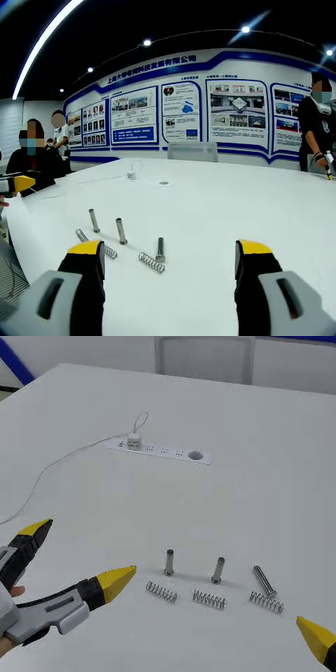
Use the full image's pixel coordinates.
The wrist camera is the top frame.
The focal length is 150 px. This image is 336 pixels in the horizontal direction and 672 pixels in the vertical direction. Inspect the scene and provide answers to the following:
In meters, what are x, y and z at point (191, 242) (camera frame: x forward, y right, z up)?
(0.266, 0.047, -0.149)

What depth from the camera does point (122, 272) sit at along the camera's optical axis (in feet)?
0.617

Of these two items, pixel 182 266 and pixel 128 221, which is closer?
pixel 182 266

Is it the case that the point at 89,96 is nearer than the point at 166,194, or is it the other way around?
the point at 166,194

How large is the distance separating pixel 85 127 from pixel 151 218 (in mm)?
3866

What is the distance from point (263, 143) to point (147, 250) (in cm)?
218.2

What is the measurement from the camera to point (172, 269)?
199 mm

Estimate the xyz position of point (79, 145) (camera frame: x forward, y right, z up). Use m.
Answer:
(3.615, -2.505, 0.664)

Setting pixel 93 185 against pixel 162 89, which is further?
pixel 162 89

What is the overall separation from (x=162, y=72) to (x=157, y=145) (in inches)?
52.95

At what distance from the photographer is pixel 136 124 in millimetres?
2659

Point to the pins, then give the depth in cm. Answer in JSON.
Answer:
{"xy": [121, 230], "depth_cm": 25.5}

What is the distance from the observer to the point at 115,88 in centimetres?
270.3

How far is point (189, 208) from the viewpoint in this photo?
408 mm

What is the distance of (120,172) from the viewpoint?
839 millimetres

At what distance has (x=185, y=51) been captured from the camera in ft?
6.444

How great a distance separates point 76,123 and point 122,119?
1.895 m

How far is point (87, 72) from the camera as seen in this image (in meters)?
2.775
